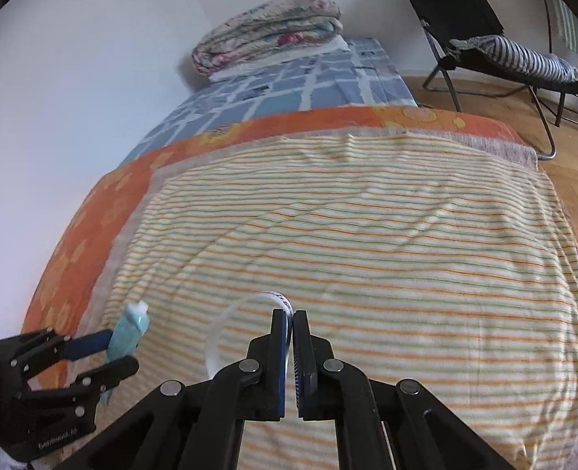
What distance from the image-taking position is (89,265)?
361 millimetres

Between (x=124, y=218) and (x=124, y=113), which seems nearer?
(x=124, y=218)

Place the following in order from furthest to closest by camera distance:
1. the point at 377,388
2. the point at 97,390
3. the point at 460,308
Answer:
the point at 460,308, the point at 97,390, the point at 377,388

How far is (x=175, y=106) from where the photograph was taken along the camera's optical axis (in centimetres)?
104.7

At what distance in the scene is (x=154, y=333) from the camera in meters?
0.22

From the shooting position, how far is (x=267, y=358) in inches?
3.25

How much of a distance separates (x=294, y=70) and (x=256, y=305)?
90.1cm

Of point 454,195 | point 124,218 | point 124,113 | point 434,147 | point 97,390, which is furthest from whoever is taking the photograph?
point 124,113

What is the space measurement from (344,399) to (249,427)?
13.6 cm

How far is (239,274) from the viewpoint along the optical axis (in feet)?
0.76

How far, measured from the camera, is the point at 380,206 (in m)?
0.24

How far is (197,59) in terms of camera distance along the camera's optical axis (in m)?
0.95

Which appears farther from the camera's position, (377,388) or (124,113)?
(124,113)

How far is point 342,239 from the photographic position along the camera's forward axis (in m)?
0.23

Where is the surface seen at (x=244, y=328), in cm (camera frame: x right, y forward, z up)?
(-3.7, 19.6, -7.8)

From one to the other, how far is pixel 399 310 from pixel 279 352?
0.407ft

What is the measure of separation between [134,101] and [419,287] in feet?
3.90

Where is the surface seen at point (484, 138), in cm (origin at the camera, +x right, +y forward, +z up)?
(27.9, 25.6, 14.3)

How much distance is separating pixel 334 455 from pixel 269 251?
0.18 m

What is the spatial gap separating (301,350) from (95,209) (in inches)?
27.44

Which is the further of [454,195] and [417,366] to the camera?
[454,195]

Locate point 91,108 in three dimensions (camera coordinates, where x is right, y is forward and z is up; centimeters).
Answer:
(-73.9, 63.5, 49.6)

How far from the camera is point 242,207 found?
288 millimetres
